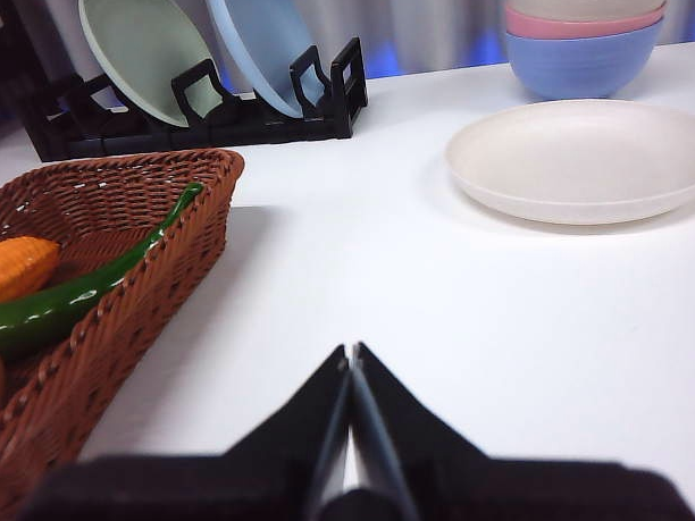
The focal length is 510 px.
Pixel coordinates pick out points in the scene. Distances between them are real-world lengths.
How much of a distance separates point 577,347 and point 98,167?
372 millimetres

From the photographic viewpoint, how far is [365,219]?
0.410 metres

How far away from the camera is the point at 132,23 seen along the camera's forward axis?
603 millimetres

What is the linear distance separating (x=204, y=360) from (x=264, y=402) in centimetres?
5.4

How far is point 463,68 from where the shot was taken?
0.728 meters

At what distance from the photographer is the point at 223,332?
318 mm

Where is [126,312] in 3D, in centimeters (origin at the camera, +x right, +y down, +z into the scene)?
(-10.6, 2.5, 24.7)

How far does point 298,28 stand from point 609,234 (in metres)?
0.473

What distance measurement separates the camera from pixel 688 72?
0.575 metres

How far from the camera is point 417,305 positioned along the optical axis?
0.309 m

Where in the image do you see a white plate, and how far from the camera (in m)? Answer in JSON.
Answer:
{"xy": [580, 158], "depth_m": 0.428}

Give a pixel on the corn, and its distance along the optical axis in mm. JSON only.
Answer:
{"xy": [15, 268], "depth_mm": 324}

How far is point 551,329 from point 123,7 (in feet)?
1.918

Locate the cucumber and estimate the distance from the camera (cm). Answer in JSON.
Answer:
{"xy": [76, 297], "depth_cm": 30.4}

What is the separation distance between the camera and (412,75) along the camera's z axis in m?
0.743

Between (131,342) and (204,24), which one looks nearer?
(131,342)

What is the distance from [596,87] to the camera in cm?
50.1

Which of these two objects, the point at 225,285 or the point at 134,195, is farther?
the point at 134,195

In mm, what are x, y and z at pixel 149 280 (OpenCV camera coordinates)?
(-102, 11, 266)
